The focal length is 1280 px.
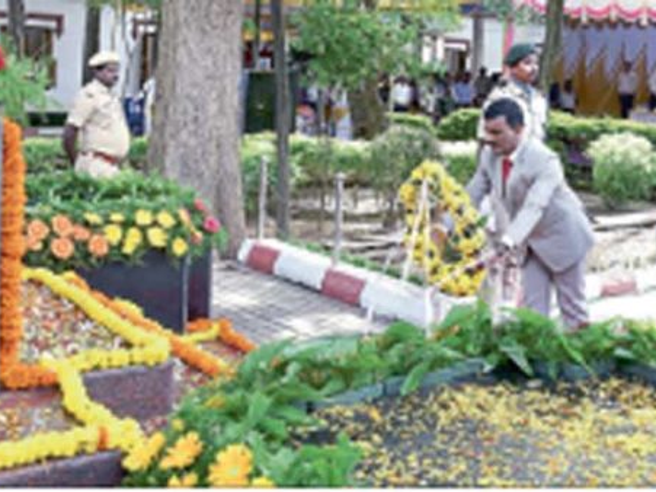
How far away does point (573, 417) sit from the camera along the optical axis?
3.09m

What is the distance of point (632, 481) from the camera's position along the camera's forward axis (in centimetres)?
266

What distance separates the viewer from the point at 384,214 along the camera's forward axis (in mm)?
14296

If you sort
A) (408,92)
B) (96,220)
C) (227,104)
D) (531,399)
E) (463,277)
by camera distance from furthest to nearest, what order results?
(408,92) → (227,104) → (463,277) → (96,220) → (531,399)

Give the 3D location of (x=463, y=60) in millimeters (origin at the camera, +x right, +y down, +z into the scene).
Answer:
(3389, -4647, 32019)

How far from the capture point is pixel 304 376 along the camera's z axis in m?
3.06

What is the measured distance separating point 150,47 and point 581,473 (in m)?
25.5

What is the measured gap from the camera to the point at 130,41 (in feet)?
91.5

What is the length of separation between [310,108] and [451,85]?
5057 millimetres

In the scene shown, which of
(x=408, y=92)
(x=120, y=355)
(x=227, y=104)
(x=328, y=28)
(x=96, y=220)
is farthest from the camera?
(x=408, y=92)

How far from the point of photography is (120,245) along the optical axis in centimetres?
729

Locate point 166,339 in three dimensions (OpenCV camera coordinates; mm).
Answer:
(-724, 421, 5716)

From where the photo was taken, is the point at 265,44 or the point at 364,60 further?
the point at 265,44

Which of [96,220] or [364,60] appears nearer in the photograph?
[96,220]

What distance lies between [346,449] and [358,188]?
13092mm

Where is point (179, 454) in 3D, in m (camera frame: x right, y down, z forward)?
(-0.30, 0.42, 2.59)

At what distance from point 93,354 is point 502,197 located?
2401 mm

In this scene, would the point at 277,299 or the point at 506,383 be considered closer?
the point at 506,383

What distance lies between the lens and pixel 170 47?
10254 millimetres

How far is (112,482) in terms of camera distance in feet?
14.4

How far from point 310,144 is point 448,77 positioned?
14.1 metres

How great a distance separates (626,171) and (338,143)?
3.57 metres

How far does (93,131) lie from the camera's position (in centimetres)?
888
